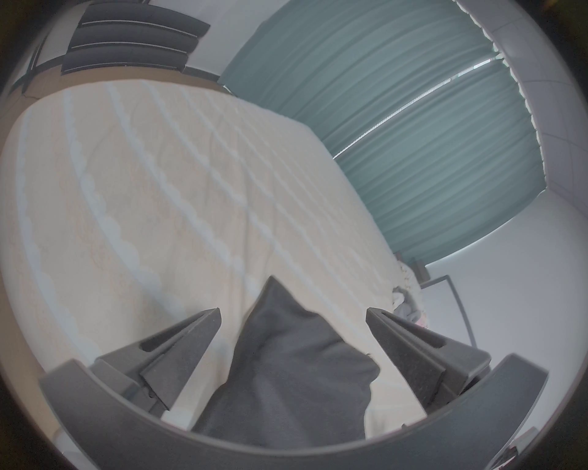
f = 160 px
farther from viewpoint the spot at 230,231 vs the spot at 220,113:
spot at 220,113
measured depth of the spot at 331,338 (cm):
21.4
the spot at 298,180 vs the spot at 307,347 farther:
spot at 298,180
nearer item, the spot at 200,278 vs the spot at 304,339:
spot at 200,278
